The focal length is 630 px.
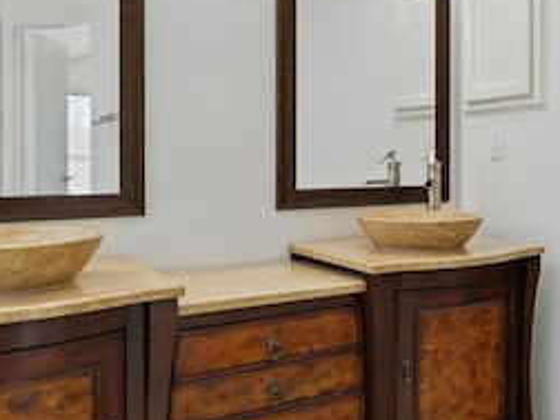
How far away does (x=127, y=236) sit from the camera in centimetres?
196

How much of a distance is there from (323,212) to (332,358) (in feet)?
2.09

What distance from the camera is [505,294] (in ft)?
6.37

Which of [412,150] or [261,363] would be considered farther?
[412,150]

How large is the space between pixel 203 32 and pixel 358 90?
61 cm

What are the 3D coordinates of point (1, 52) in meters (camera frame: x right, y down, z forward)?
(-0.74, -0.43, 1.83)

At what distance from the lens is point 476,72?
92.3 inches

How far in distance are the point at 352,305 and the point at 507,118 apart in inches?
38.8

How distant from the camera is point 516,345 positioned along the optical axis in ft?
6.48

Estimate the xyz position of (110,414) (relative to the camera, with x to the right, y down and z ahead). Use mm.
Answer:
(-348, 430, 1476)

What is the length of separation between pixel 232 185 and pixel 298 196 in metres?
0.24

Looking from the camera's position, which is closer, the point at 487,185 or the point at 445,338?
the point at 445,338

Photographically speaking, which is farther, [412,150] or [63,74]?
[412,150]

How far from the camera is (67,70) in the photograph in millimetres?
1883

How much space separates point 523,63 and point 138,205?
1.37 m

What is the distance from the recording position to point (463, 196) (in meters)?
2.46

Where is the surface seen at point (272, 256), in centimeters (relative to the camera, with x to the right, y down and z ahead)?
(-1, 15, 216)

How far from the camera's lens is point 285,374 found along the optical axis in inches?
66.6

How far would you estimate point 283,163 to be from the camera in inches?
84.5

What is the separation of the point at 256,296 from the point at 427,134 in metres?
1.13

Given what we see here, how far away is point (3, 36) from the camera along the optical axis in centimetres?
183
